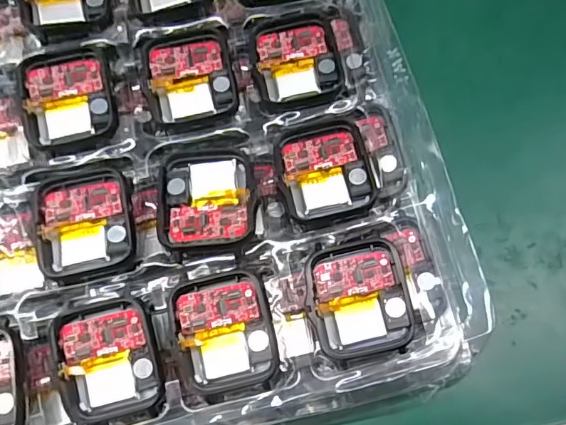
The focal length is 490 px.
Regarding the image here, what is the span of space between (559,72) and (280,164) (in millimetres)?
187

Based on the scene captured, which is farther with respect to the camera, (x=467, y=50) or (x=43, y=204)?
(x=467, y=50)

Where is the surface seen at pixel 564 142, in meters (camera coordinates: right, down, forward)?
(0.158, -0.039, 0.265)

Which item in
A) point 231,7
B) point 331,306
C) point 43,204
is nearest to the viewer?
point 331,306

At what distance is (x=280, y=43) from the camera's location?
0.753ft

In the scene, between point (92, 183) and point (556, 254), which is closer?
point (92, 183)

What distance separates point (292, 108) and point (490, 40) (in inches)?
6.00

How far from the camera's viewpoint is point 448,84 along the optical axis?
0.939ft

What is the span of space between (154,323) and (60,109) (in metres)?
0.10

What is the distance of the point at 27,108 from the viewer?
226 mm

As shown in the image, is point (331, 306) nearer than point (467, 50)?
Yes

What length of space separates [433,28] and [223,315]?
0.22 metres

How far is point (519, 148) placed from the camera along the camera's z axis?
10.55 inches

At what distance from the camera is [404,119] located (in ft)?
0.71

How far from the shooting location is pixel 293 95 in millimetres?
221

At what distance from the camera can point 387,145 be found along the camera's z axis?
0.698ft

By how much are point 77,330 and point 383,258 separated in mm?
119

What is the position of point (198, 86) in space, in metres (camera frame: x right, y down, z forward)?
(-0.035, -0.053, 0.225)

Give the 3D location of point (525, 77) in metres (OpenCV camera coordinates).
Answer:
(0.141, -0.078, 0.280)

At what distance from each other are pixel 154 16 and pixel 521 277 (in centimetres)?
21.6

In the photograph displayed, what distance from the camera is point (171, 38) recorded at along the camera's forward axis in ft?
0.77

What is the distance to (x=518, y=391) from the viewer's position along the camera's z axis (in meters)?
0.23

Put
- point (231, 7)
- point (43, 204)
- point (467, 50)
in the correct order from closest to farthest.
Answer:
point (43, 204) → point (231, 7) → point (467, 50)
